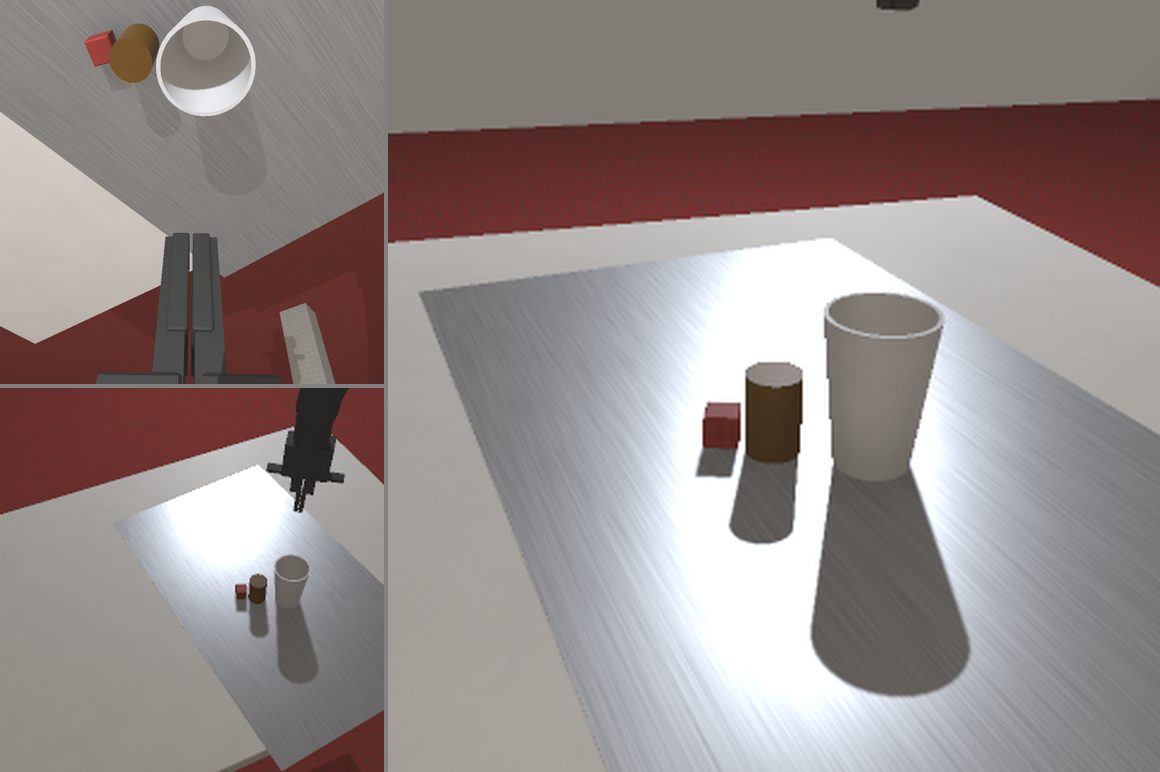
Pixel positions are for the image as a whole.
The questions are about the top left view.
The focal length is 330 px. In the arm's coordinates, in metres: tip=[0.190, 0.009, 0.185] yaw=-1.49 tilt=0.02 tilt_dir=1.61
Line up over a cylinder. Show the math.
Cylinder: at (134, 53)
Spot straight below the gripper: (200, 47)
Error right in the image ≈ -0.053 m
Error up in the image ≈ 0.007 m
Image right, in the arm's axes = (cos(yaw), sin(yaw)) = (cos(-1.49), sin(-1.49)) = (0.081, -0.997)
Image up, in the arm's axes = (-sin(yaw), cos(yaw)) = (0.997, 0.081)
Move = error right * image right + error up * image up = -0.053 * (0.081, -0.997) + 0.007 * (0.997, 0.081) = (0.003, 0.053) m
New position = tip + move = (0.190, 0.009) + (0.003, 0.053) = (0.193, 0.062) m
Distance to move = sqrt(0.003^2 + 0.053^2) = 0.053 m
Lined up before the move (within 0.02 m)? 0.053 >= 0.02, so no
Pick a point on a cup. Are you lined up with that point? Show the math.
Cup: at (205, 63)
Spot straight below the gripper: (200, 47)
Error right in the image ≈ 0.006 m
Error up in the image ≈ -0.013 m
Image right, in the arm's axes = (cos(yaw), sin(yaw)) = (cos(-1.49), sin(-1.49)) = (0.081, -0.997)
Image up, in the arm's axes = (-sin(yaw), cos(yaw)) = (0.997, 0.081)
Move = error right * image right + error up * image up = 0.006 * (0.081, -0.997) + (-0.013) * (0.997, 0.081) = (-0.012, -0.007) m
New position = tip + move = (0.190, 0.009) + (-0.012, -0.007) = (0.178, 0.002) m
Distance to move = sqrt((-0.012)^2 + (-0.007)^2) = 0.014 m
Lined up (within 0.02 m)? 0.014 < 0.02, so yes
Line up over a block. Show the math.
Block: at (100, 47)
Spot straight below the gripper: (200, 47)
Error right in the image ≈ -0.089 m
Error up in the image ≈ 0.003 m
Image right, in the arm's axes = (cos(yaw), sin(yaw)) = (cos(-1.49), sin(-1.49)) = (0.081, -0.997)
Image up, in the arm's axes = (-sin(yaw), cos(yaw)) = (0.997, 0.081)
Move = error right * image right + error up * image up = -0.089 * (0.081, -0.997) + 0.003 * (0.997, 0.081) = (-0.004, 0.089) m
New position = tip + move = (0.190, 0.009) + (-0.004, 0.089) = (0.186, 0.098) m
Distance to move = sqrt((-0.004)^2 + 0.089^2) = 0.089 m
Lined up before the move (within 0.02 m)? 0.089 >= 0.02, so no
